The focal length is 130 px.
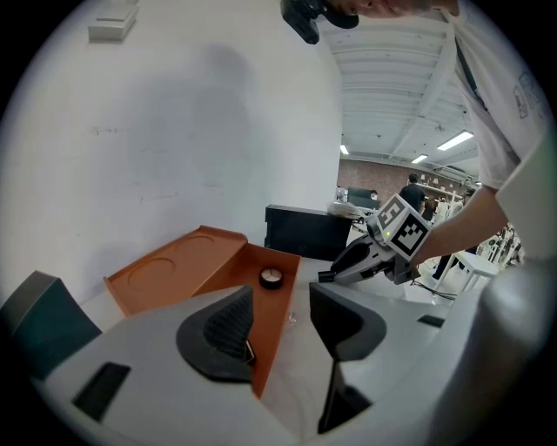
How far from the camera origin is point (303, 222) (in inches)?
13.15

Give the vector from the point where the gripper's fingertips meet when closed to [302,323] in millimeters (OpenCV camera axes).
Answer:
(30, 107, 64)

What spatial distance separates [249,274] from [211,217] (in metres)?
0.20

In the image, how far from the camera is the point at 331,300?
0.07m

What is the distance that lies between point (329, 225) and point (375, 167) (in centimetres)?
483.1

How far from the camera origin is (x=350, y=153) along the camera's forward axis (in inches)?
151.01

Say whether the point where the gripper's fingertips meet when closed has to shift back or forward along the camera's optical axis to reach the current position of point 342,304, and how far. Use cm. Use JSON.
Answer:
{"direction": "back", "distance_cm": 5.3}

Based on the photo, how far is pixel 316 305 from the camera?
81 mm

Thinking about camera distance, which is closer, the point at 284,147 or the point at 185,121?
the point at 185,121

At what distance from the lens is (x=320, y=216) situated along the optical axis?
0.31 meters

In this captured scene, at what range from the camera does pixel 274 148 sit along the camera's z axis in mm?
501

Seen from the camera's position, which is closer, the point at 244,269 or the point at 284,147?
the point at 244,269

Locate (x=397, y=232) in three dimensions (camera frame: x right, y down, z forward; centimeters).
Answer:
(17.0, 1.5, 14.9)

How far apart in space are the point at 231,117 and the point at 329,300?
462 millimetres

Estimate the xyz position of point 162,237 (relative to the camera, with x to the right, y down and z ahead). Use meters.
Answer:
(-0.272, 0.038, 0.250)

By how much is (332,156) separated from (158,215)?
54.80 inches

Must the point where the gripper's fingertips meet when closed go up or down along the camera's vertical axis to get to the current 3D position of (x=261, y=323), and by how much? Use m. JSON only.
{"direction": "down", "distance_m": 0.102}

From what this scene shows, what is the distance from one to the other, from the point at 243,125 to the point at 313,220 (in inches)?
14.36

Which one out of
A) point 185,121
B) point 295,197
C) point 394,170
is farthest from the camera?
point 394,170

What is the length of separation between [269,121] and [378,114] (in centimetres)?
273.4

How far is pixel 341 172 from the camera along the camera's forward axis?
4.14m

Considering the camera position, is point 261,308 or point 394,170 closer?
point 261,308

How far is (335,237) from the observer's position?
13.40 inches

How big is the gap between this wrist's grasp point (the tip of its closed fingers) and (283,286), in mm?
153

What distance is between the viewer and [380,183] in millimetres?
3558

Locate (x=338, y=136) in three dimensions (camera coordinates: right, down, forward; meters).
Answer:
(0.706, -0.985, 1.287)

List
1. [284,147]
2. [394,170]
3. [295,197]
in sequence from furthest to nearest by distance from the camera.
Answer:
[394,170] > [295,197] > [284,147]
